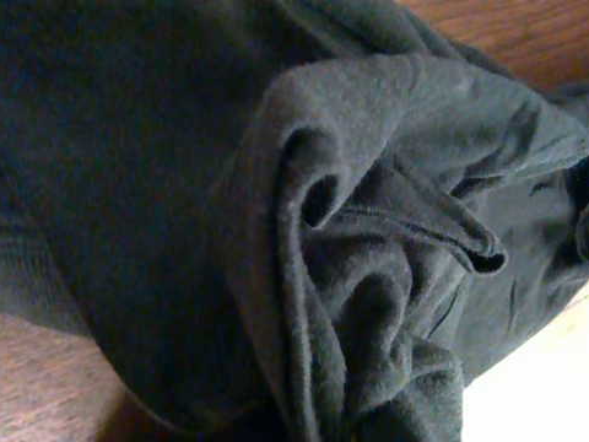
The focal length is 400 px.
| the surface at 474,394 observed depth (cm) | 22 |
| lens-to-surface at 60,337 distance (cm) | 13 |
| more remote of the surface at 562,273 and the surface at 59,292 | surface at 562,273 |
